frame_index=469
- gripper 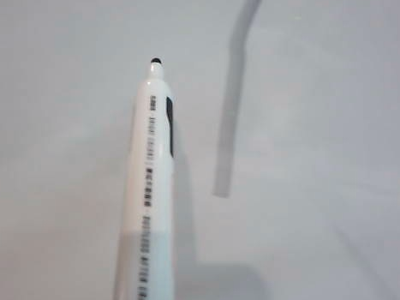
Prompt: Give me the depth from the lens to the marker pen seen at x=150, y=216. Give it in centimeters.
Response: About 10.0 centimeters

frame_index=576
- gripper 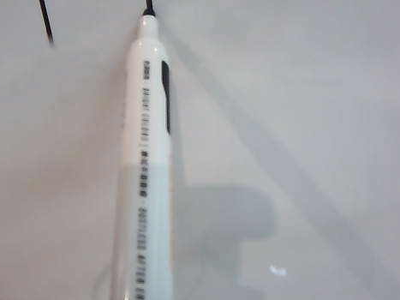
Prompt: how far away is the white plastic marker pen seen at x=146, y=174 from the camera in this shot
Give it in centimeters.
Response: About 10.4 centimeters

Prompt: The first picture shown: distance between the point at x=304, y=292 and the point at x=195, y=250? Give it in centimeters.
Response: About 7.2 centimeters

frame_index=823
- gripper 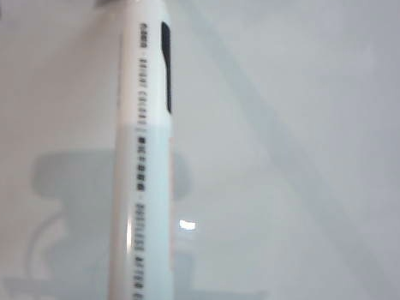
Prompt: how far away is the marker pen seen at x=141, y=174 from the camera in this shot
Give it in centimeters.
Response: About 9.2 centimeters

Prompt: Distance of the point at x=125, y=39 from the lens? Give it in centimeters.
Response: About 10.6 centimeters

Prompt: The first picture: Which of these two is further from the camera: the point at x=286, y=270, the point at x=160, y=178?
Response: The point at x=286, y=270

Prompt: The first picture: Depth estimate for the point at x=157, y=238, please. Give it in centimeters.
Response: About 9.8 centimeters

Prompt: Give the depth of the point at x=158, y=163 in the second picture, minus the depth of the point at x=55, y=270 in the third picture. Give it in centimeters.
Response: -22.3 centimeters

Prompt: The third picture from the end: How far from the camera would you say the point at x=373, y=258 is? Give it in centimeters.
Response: About 20.4 centimeters

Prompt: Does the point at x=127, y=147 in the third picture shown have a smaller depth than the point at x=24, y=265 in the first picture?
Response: Yep

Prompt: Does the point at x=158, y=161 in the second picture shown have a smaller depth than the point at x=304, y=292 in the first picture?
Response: Yep

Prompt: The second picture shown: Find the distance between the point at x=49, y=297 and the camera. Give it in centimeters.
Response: About 35.3 centimeters

